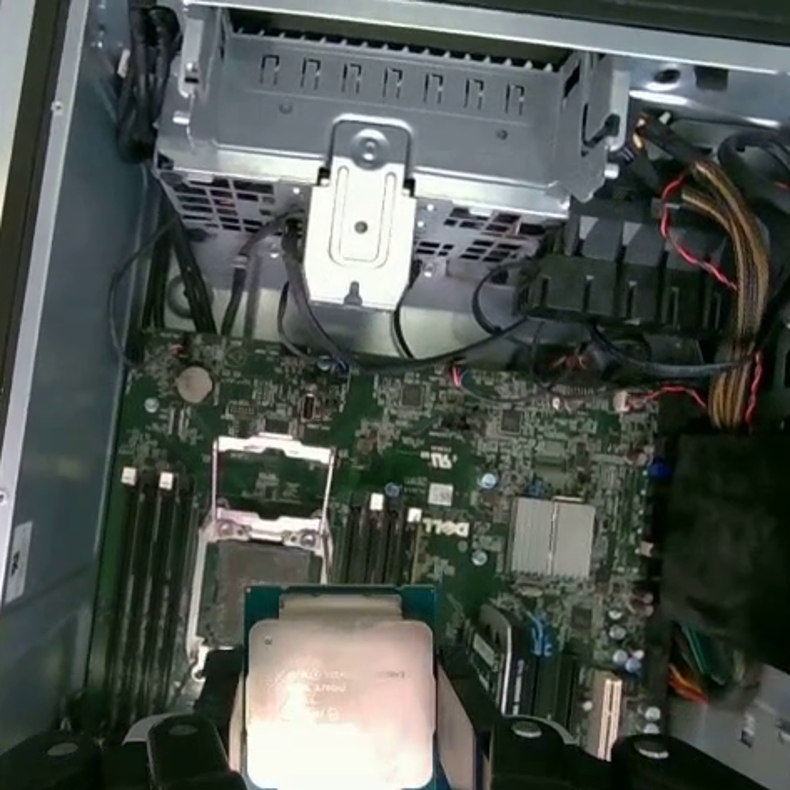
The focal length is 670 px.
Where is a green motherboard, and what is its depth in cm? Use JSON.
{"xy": [493, 488], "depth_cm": 37.5}
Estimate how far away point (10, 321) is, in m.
0.228
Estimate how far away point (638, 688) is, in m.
0.365
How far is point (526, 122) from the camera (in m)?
0.302
